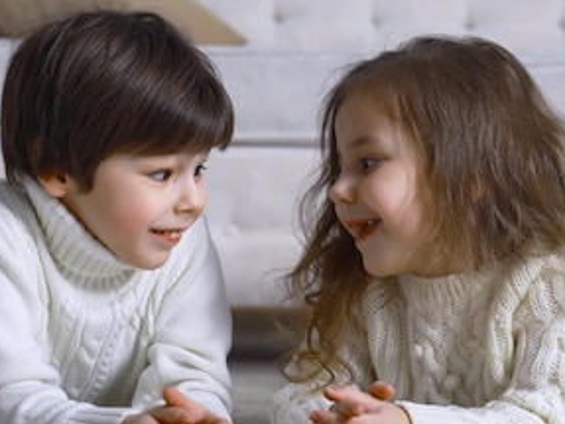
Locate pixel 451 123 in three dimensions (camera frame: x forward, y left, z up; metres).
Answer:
(1.27, -0.15, 0.08)

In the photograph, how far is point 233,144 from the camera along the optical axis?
7.08 ft

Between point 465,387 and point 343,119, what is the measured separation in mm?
265

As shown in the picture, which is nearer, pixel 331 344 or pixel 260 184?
pixel 331 344

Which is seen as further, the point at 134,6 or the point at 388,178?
the point at 134,6

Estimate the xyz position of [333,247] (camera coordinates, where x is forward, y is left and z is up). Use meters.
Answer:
(1.38, -0.05, -0.03)

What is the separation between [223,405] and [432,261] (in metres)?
0.22

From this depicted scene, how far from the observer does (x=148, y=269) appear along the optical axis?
50.6 inches

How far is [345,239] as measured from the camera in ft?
4.53

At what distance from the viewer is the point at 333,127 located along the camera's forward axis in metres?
1.35

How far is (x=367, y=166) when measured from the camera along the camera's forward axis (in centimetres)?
129

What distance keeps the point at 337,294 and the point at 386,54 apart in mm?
226

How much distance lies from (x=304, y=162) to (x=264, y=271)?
17 centimetres

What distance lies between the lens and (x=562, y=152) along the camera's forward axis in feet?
4.39

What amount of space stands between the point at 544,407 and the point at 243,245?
947mm

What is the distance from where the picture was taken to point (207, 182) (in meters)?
2.11

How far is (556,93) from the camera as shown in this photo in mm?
2164

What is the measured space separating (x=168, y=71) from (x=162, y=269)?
0.20 m

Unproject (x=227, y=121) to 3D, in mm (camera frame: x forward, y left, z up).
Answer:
(1265, 47, 78)

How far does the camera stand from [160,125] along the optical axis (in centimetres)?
122

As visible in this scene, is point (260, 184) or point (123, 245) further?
point (260, 184)
